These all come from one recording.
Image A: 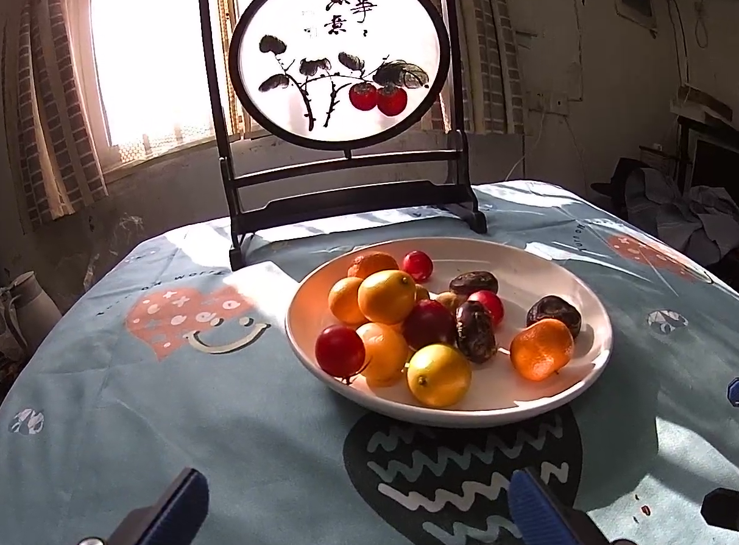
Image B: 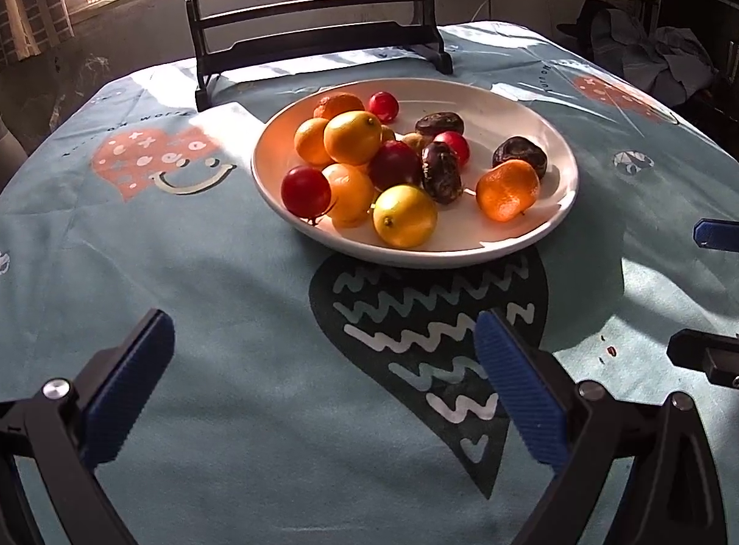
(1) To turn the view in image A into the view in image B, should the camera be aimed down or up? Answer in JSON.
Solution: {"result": "down"}
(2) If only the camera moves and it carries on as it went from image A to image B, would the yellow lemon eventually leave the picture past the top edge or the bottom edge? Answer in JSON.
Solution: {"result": "the top edge"}
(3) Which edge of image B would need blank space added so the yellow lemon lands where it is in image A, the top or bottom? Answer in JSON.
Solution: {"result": "top"}
